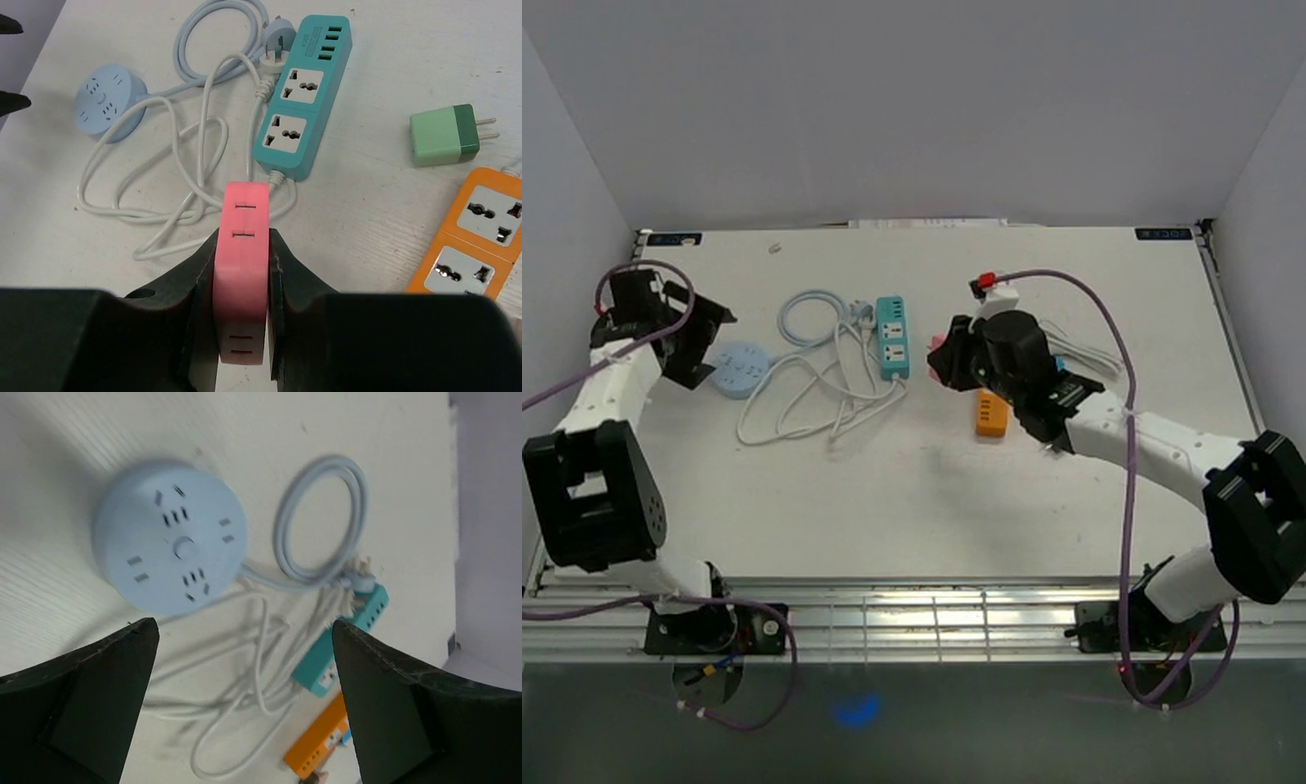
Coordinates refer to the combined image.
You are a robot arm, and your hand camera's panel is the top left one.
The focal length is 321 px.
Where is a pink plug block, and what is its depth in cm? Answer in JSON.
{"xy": [242, 270], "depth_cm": 9.8}
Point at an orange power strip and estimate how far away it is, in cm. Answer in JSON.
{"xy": [481, 236], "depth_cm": 21.9}
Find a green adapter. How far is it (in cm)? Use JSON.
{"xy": [445, 135], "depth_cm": 24.8}
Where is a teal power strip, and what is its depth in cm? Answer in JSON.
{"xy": [303, 99], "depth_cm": 29.1}
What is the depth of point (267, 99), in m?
0.34
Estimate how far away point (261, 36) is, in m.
0.33
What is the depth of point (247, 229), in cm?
10.9
